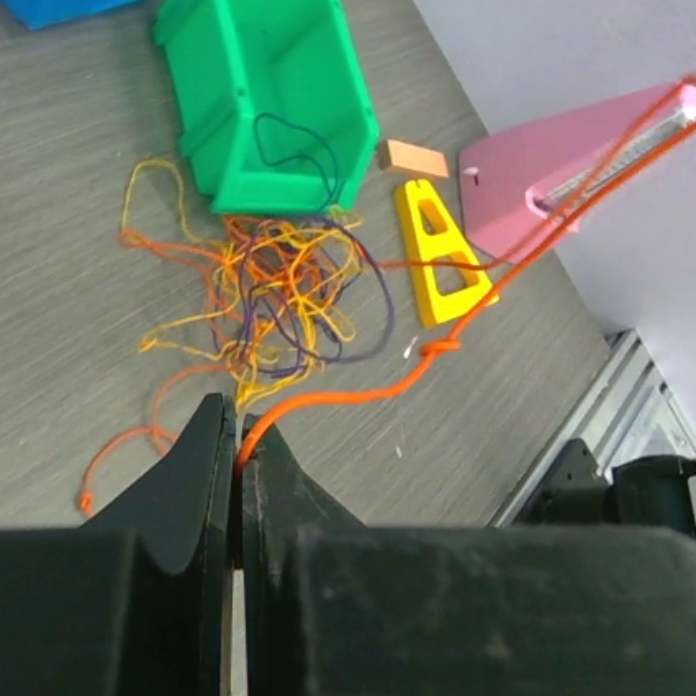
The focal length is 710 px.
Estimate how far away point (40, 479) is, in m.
0.376
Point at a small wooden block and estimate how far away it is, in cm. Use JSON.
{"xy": [403, 159], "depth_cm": 62.6}
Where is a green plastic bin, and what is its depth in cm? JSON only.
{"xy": [279, 140], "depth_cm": 55.5}
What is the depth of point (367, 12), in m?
0.685
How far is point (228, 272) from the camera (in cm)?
48.9
